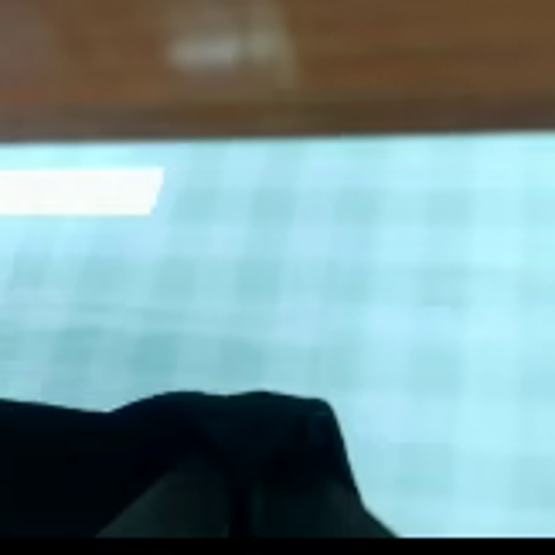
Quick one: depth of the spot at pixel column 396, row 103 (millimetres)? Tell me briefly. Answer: 723 millimetres from the camera.
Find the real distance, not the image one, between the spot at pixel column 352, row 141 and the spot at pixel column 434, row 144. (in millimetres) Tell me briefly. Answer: Roughly 74 millimetres in a straight line.
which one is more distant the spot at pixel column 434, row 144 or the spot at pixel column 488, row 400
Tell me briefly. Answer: The spot at pixel column 434, row 144.
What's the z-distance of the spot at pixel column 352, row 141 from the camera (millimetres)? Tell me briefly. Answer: Approximately 729 millimetres.
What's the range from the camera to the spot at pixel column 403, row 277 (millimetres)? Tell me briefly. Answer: I'd say 649 millimetres.
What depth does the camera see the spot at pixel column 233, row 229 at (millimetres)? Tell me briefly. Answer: 711 millimetres from the camera.
